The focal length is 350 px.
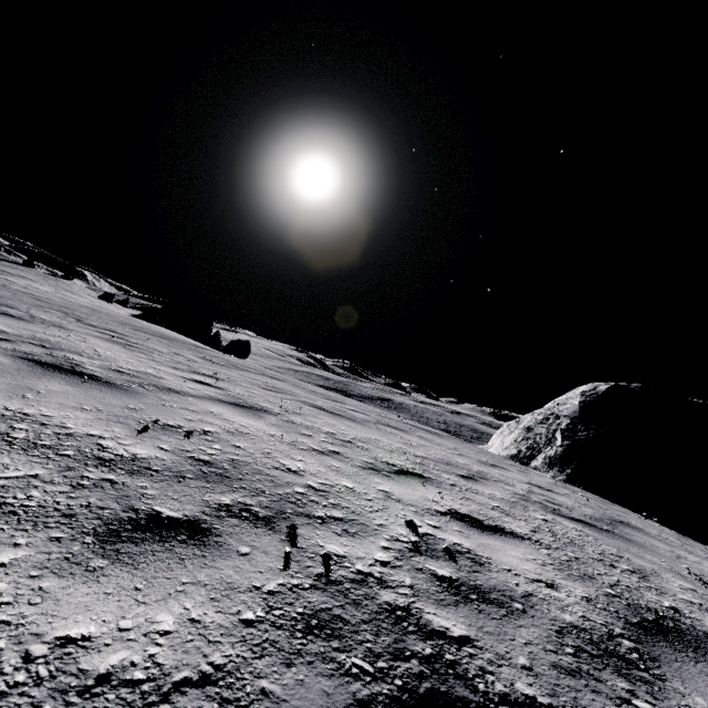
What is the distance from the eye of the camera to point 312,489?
92.0 inches

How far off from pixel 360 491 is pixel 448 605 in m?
1.17

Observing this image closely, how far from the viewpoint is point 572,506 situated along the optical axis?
5.25 m

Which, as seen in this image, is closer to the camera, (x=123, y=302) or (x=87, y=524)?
(x=87, y=524)

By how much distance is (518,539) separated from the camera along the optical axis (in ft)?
9.00

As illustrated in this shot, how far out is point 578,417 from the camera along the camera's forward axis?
40.5 ft

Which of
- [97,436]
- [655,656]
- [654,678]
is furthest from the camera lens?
[97,436]

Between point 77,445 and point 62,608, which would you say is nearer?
point 62,608

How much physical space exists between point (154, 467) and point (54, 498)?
1.80 ft

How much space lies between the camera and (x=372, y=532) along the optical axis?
197cm

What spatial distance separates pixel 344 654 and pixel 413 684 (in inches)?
8.5

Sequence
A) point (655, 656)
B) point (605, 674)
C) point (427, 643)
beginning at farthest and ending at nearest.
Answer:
1. point (655, 656)
2. point (605, 674)
3. point (427, 643)

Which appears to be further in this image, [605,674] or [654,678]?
[654,678]

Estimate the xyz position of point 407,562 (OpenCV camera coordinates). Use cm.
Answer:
(27, 104, 176)

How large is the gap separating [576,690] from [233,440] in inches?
95.4

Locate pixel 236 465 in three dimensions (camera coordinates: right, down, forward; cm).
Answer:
(-78, 73, 234)

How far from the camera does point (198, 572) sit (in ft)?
4.04

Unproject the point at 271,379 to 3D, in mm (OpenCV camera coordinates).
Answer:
(-2199, 694, 9445)

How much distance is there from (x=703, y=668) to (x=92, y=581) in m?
2.68

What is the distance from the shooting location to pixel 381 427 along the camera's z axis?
699 centimetres

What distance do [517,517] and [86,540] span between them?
11.4 ft

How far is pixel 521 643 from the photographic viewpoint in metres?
1.40

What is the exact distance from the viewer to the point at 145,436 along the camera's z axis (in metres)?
2.34
